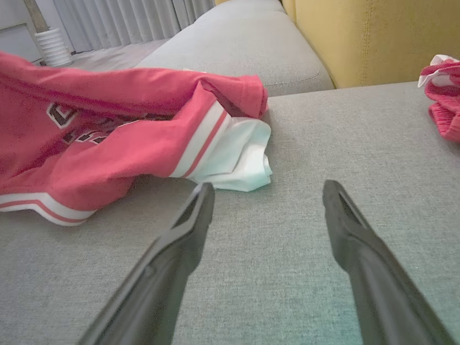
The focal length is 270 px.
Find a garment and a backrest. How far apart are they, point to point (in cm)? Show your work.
Garment: pixel (37, 137), depth ~ 22.6 cm
Backrest: pixel (388, 6), depth ~ 43.3 cm
Difference across the image ~ 45.8 cm
Depth difference = 43.3 - 22.6 = 20.7 cm
Distance = sqrt(difference across the image**2 + depth difference**2) = sqrt(45.8**2 + 20.7**2) = 50.3 cm
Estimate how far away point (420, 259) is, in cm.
15.2
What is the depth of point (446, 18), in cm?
43.3
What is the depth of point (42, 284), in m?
0.17
